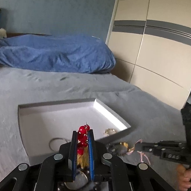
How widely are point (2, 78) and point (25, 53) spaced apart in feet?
1.406

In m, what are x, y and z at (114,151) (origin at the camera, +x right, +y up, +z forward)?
(0.050, -0.141, 0.265)

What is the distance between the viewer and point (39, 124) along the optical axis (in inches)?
11.20

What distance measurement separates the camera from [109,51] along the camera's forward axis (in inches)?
48.39

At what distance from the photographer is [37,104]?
0.321 meters

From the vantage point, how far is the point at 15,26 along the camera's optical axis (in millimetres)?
1144

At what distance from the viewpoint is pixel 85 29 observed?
1787mm

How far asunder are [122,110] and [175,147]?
0.343 meters

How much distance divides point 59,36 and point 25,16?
72.8 centimetres

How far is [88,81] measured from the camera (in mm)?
818

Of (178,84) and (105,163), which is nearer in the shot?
(105,163)

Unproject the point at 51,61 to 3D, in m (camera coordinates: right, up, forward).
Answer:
(-0.383, 0.311, 0.939)

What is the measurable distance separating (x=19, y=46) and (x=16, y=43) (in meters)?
0.056

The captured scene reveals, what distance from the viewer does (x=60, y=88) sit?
1.881 ft

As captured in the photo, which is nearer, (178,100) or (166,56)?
(178,100)

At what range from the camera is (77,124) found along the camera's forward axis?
33.5 cm

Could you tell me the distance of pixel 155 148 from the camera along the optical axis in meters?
0.185

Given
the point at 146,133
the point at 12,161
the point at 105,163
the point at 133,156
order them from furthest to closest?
1. the point at 146,133
2. the point at 133,156
3. the point at 12,161
4. the point at 105,163

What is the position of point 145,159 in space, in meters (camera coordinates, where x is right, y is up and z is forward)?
(0.140, -0.167, 0.257)

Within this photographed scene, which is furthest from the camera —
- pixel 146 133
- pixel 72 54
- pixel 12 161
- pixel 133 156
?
pixel 72 54

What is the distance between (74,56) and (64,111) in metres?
0.843

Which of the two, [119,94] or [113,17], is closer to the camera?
[119,94]

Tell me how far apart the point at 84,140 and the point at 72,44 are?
1220 millimetres
